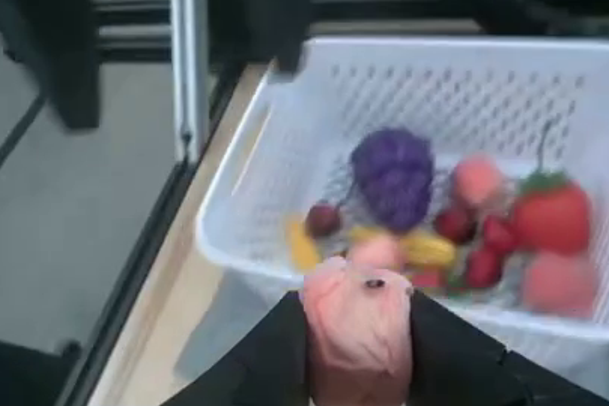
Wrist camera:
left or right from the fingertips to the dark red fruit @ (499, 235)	right
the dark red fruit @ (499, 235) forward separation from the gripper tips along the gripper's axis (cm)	15
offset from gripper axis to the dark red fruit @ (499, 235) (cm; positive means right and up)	(9, -4)
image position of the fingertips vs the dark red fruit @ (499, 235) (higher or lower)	lower
